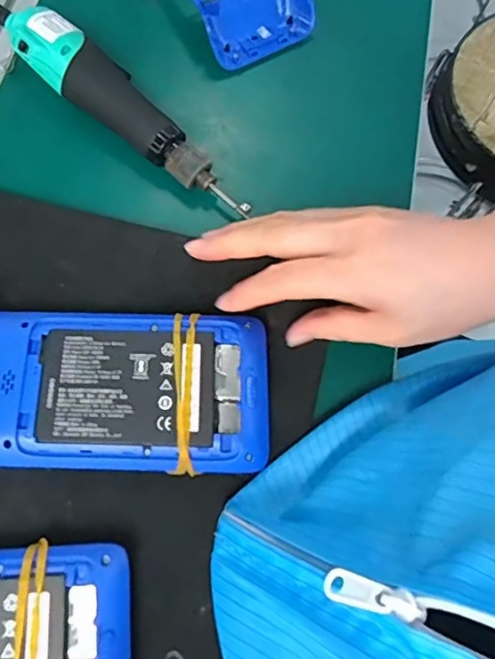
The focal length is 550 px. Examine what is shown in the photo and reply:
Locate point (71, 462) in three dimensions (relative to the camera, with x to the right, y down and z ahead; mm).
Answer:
(-90, 66, 284)

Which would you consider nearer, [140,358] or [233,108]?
[140,358]

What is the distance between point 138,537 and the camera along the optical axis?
0.967 ft

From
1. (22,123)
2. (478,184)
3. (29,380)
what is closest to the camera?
(29,380)

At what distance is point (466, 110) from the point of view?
2.182 feet

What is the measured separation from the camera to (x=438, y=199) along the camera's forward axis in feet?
3.775

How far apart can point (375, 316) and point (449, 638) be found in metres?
0.133

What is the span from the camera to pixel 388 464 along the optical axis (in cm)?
26.3

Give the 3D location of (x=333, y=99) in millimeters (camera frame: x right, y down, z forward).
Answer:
(62, -167, 389)

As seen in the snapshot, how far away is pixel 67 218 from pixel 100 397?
12.2 centimetres

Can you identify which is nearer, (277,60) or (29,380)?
(29,380)

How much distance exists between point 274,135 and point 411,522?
255 millimetres

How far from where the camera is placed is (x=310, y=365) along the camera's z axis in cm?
33.0

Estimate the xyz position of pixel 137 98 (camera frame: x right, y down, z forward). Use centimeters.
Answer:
(-7.2, -15.3, 34.4)

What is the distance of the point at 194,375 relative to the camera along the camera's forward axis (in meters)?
0.294

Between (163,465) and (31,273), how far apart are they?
13.9 centimetres

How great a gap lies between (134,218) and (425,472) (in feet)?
0.738

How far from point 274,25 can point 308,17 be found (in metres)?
0.024

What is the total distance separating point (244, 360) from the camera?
299 millimetres

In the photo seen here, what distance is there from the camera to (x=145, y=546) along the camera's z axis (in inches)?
11.59

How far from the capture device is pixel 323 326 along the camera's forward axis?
30.0 cm

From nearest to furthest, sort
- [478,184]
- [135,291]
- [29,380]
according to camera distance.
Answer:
[29,380]
[135,291]
[478,184]

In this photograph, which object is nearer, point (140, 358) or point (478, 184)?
point (140, 358)
